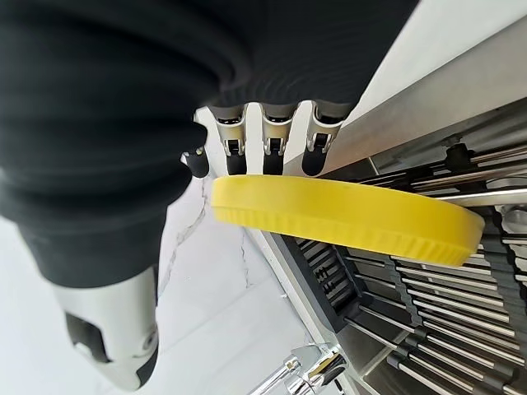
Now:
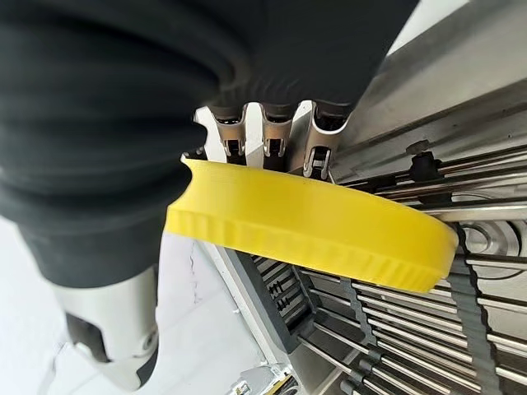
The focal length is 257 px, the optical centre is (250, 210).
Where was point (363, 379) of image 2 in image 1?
[409, 354]
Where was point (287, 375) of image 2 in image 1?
[335, 354]
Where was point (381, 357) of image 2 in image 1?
[427, 335]
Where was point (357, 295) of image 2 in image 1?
[402, 278]
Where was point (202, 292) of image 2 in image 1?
[253, 278]
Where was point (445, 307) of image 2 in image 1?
[485, 285]
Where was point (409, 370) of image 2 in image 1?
[454, 346]
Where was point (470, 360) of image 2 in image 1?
[513, 334]
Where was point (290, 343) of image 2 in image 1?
[337, 323]
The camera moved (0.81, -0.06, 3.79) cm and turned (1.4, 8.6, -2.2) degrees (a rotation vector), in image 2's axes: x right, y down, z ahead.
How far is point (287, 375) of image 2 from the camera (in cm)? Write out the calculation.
Same point in image 1: (335, 354)
Lens distortion: small
With the camera's turn undone = (335, 354) rotated by (-1.4, -8.6, 2.2) degrees = (289, 359)
Shift in y = 359 - 375 = -16 px
Pixels from centre = 359 - 210 = 149 px
Depth = (focal length × move down - pixels from centre × move ahead) / shift = (257 × (-0.06) - 149 × 3.79) / (-16) = (-15.42 - 564.71) / (-16) = -580.13 / (-16) = 36.3 cm
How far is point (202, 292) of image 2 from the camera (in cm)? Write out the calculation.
Same point in image 1: (253, 278)
Lens distortion: small
With the camera's turn undone = (253, 278) rotated by (-1.4, -8.6, 2.2) degrees = (211, 285)
Shift in x = 211 - 202 = 9 px, too small to triangulate
Depth by eye ≈ 43.9 cm
